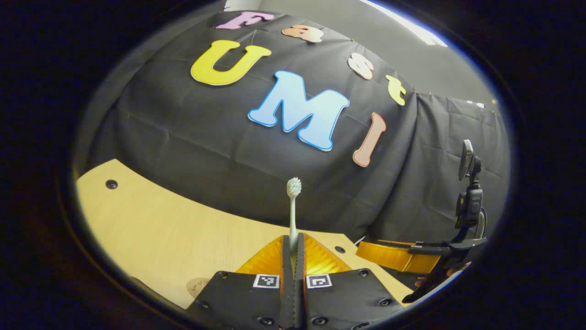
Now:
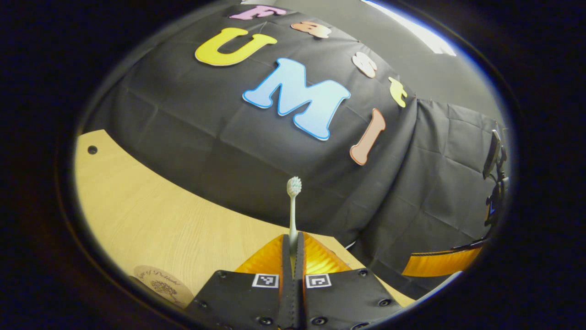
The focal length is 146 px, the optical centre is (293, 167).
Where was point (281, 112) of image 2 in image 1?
[286, 129]
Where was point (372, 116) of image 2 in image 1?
[372, 120]
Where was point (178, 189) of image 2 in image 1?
[205, 208]
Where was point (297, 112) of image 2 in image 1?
[300, 126]
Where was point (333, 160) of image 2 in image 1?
[337, 166]
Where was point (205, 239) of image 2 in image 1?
[238, 249]
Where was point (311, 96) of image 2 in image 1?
[312, 109]
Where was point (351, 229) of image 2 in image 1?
[360, 225]
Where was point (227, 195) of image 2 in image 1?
[247, 206]
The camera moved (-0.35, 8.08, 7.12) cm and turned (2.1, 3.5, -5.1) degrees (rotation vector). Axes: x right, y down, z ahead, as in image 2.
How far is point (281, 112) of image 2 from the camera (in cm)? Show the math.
In image 1: (286, 129)
Lens distortion: too large to triangulate
Depth ≈ 56.0 cm
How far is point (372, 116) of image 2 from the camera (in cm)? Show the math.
In image 1: (372, 120)
Lens distortion: too large to triangulate
Depth ≈ 69.9 cm
